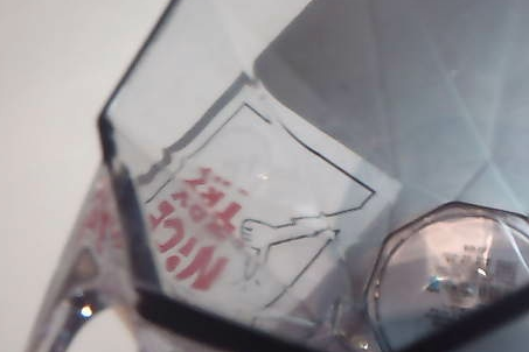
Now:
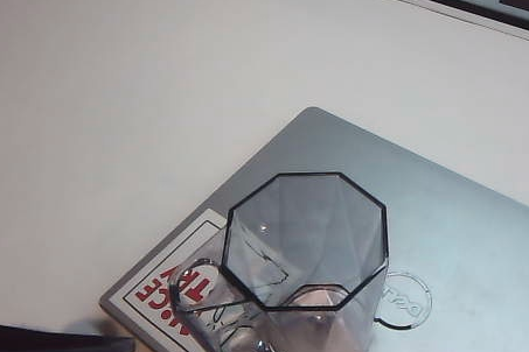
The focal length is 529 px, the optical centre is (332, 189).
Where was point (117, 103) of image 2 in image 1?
out of view
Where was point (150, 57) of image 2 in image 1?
out of view
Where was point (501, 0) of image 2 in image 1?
out of view
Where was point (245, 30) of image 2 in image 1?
out of view
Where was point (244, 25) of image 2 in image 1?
out of view
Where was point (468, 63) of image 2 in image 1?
out of view
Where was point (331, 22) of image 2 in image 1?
out of view
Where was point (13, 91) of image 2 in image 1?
out of view
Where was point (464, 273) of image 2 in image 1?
out of view
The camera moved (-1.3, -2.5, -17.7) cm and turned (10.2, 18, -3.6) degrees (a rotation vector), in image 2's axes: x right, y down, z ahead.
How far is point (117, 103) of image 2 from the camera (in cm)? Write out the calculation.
In image 1: out of view, so can't triangulate
Estimated depth ≈ 49.9 cm
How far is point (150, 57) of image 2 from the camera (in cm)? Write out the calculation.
In image 1: out of view, so can't triangulate
Estimated depth ≈ 54.1 cm
